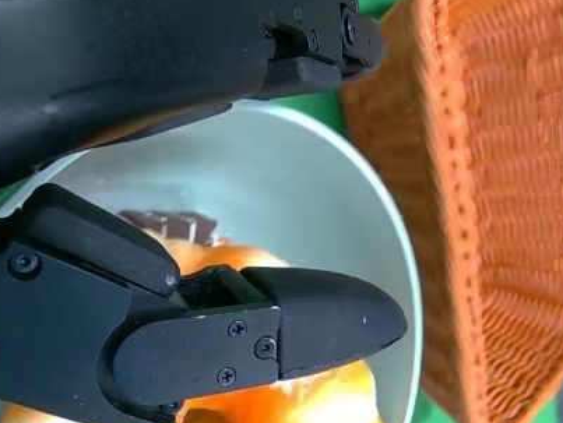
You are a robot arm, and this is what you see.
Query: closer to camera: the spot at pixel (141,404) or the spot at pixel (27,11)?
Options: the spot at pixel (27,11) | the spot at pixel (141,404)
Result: the spot at pixel (27,11)
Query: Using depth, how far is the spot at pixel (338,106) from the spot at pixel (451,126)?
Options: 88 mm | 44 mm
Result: 88 mm
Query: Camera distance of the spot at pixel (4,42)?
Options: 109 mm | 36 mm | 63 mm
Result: 63 mm
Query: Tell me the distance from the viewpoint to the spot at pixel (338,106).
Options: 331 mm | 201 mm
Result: 331 mm
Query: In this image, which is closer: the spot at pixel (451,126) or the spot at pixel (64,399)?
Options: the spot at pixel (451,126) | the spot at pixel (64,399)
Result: the spot at pixel (64,399)
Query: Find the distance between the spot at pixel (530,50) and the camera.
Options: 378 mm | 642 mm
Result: 378 mm
